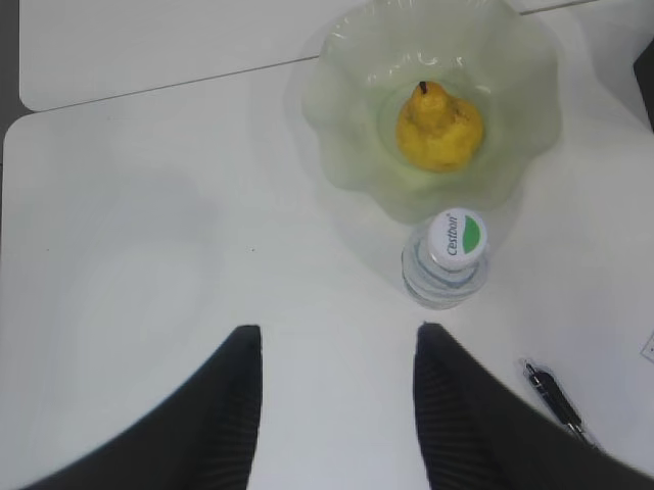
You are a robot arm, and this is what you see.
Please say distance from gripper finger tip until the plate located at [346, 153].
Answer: Approx. 35.1 centimetres.
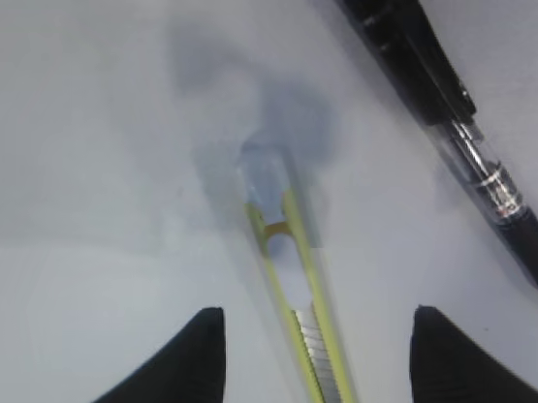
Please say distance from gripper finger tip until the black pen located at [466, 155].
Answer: Approx. 7.0 centimetres.
